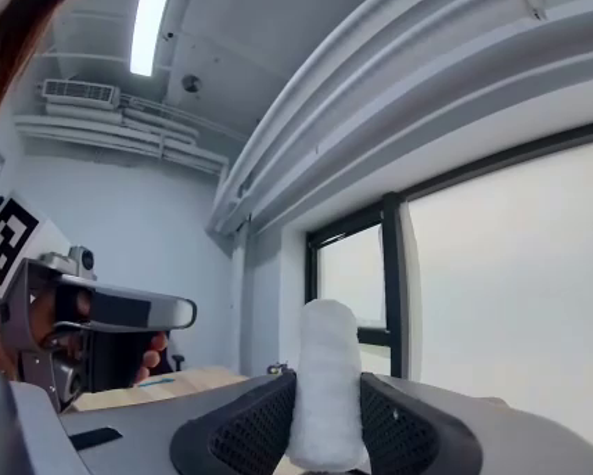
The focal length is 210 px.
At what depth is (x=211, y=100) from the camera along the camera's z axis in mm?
2204

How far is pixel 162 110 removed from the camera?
2.091 m

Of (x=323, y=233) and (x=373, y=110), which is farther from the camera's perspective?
(x=323, y=233)

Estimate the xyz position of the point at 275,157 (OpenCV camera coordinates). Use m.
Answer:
(-0.144, -0.523, 1.356)

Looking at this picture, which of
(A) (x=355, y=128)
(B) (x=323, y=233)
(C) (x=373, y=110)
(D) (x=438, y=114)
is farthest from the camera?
(B) (x=323, y=233)

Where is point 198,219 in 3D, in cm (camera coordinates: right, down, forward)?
(-117.9, -23.7, 248.1)

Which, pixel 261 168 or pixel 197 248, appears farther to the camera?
pixel 197 248

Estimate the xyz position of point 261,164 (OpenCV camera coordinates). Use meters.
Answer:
(-0.270, -0.556, 1.580)

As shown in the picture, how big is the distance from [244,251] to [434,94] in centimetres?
206.6

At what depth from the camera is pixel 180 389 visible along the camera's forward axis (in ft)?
2.110

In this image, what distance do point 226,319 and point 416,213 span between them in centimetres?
219.8

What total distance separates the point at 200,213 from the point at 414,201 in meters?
2.322

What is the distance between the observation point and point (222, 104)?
2.269 m

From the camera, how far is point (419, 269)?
1.035 m

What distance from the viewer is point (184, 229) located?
7.769ft

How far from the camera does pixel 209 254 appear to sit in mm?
2423

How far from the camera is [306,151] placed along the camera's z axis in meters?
1.211

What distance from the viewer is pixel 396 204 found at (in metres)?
1.203

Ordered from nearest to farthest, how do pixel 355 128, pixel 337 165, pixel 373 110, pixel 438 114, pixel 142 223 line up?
pixel 438 114 < pixel 373 110 < pixel 355 128 < pixel 337 165 < pixel 142 223

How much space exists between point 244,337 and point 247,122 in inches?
98.72

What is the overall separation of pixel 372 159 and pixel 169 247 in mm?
2211

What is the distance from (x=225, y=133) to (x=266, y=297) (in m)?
2.023

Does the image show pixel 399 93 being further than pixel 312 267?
No
